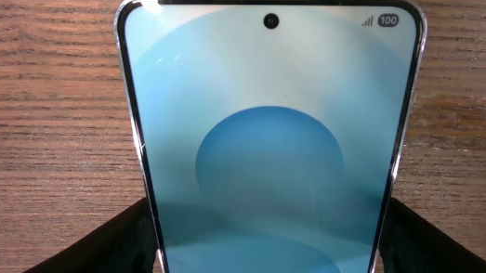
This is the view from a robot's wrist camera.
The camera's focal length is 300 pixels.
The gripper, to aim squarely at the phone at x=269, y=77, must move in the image up.
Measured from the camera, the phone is 6.8 cm away.
